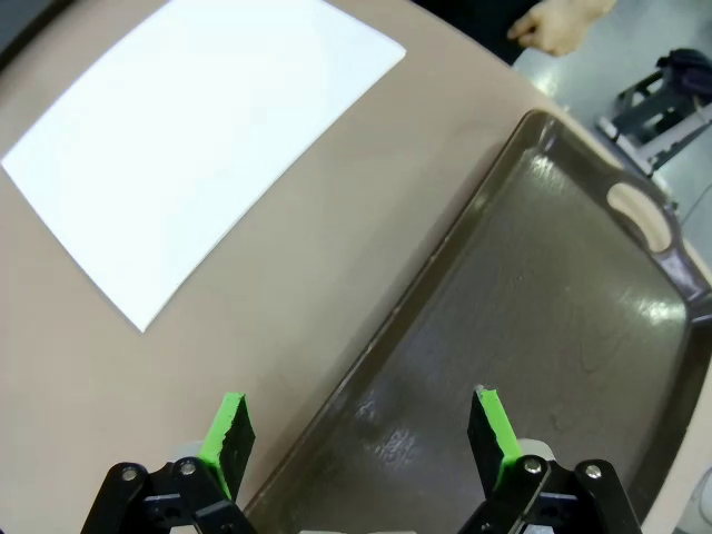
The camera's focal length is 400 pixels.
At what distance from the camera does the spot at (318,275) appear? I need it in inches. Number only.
10.1
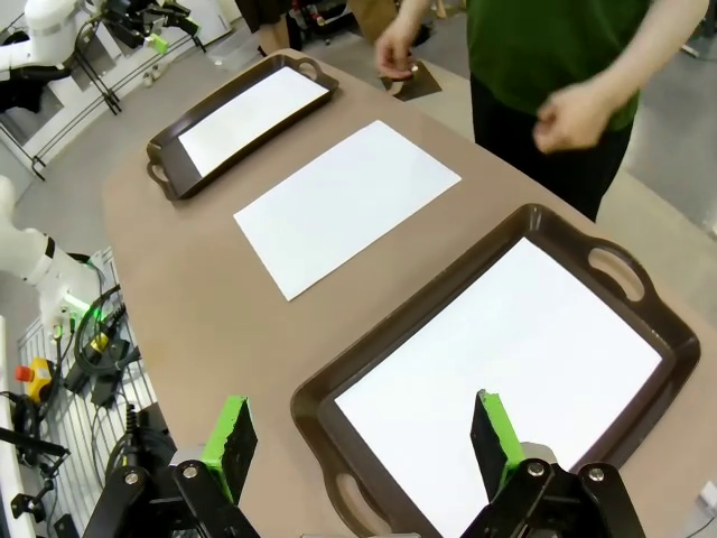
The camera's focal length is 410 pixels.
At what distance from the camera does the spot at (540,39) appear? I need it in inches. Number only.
20.2
